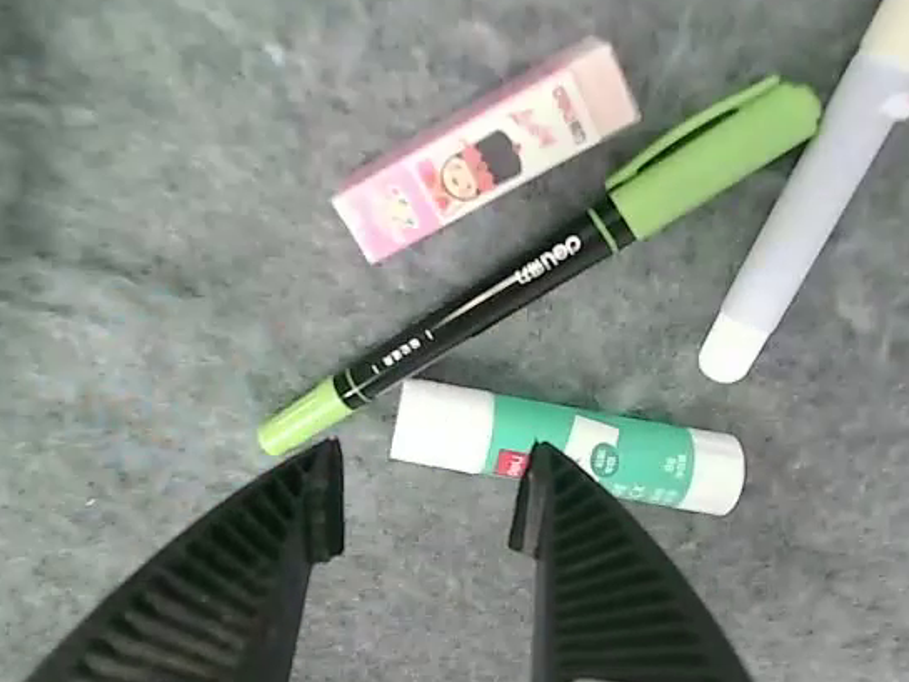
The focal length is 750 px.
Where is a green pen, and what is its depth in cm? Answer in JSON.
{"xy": [527, 265], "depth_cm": 16.1}
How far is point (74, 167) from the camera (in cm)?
16.3
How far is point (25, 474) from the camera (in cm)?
20.1
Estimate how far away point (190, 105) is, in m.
0.156
